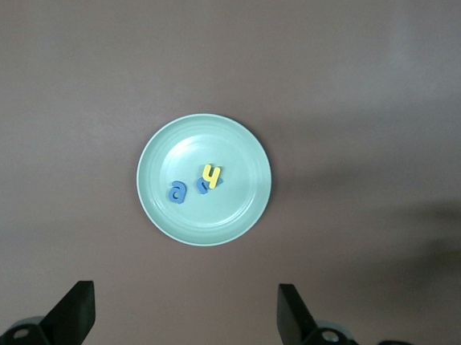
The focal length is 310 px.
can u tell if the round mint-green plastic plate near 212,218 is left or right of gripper Confirmed: right.
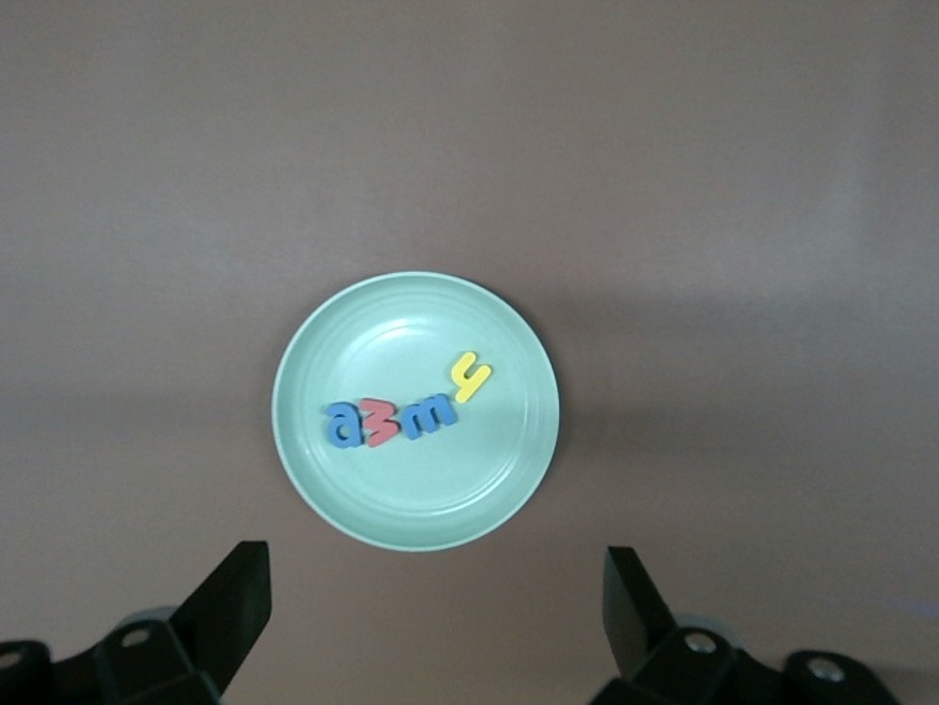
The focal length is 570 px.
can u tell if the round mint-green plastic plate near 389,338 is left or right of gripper Confirmed: left.
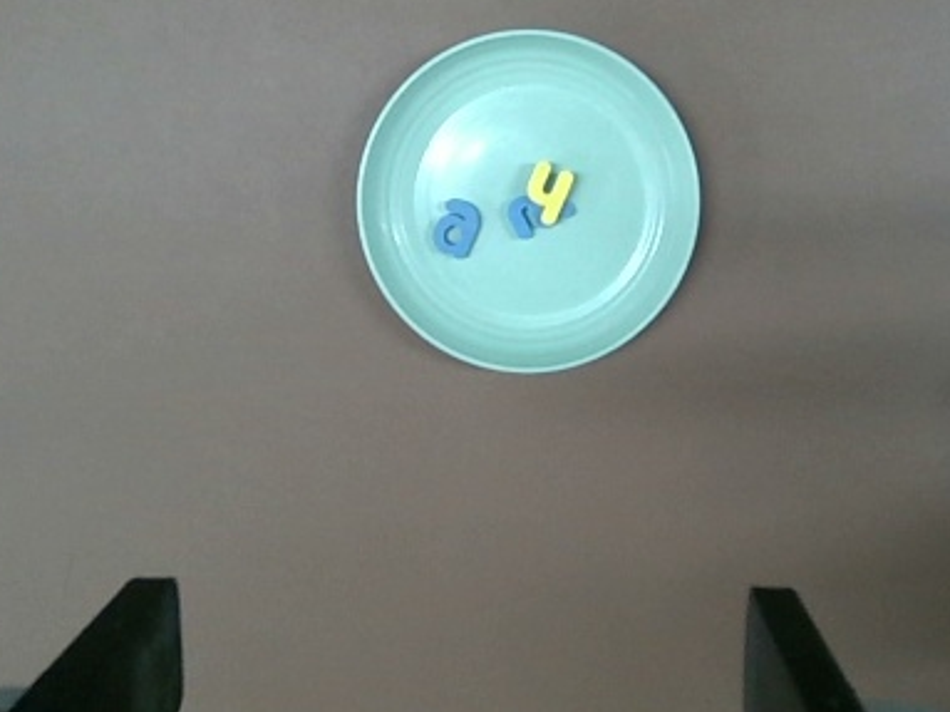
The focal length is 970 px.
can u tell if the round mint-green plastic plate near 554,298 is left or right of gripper Confirmed: right.
